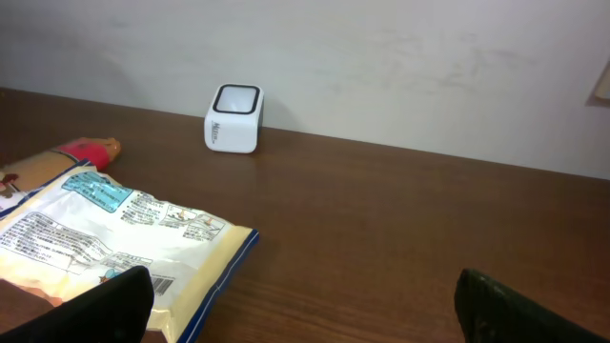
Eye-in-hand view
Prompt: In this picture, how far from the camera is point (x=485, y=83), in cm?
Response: 53 cm.

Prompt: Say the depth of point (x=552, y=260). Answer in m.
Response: 0.36 m.

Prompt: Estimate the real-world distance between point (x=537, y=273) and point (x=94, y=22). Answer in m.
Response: 0.85 m.

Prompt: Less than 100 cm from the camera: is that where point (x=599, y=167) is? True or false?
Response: True.

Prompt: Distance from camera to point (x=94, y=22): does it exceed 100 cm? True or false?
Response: False.

